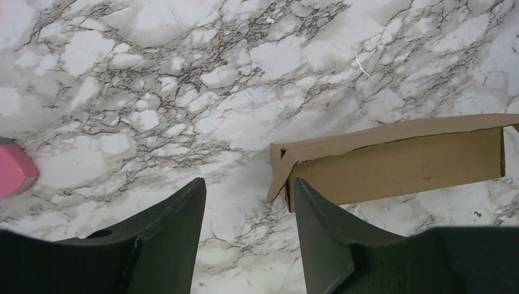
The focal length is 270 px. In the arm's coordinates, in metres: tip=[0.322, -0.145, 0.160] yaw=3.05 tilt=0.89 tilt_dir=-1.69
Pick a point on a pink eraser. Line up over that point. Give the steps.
Pink eraser: at (18, 171)
Where the gripper would land: (248, 169)
Gap right in the picture ≈ -0.231 m
Gap up in the picture ≈ 0.000 m
Picture right, in the arm's axes = (cos(yaw), sin(yaw)) = (cos(3.05), sin(3.05)) = (-0.996, 0.091)
Picture up, in the arm's axes = (-sin(yaw), cos(yaw)) = (-0.091, -0.996)
Move = gap right · picture right + gap up · picture up = -0.231 · (-0.996, 0.091) + 0.000 · (-0.091, -0.996) = (0.230, -0.021) m
Goal = tip + move = (0.322, -0.145) + (0.230, -0.021) = (0.552, -0.166) m
Distance to move = √(0.230² + (-0.021)²) = 0.231 m
Lined up before the move (within 0.02 m)? 0.231 ≥ 0.02, so no
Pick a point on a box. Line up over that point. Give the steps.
Box: at (401, 158)
Where the gripper would land: (248, 169)
Gap right in the picture ≈ 0.118 m
Gap up in the picture ≈ 0.014 m
Picture right, in the arm's axes = (cos(yaw), sin(yaw)) = (cos(3.05), sin(3.05)) = (-0.996, 0.091)
Picture up, in the arm's axes = (-sin(yaw), cos(yaw)) = (-0.091, -0.996)
Move = gap right · picture right + gap up · picture up = 0.118 · (-0.996, 0.091) + 0.014 · (-0.091, -0.996) = (-0.119, -0.003) m
Goal = tip + move = (0.322, -0.145) + (-0.119, -0.003) = (0.203, -0.148) m
Distance to move = √((-0.119)² + (-0.003)²) = 0.119 m
Lined up before the move (within 0.02 m)? 0.119 ≥ 0.02, so no
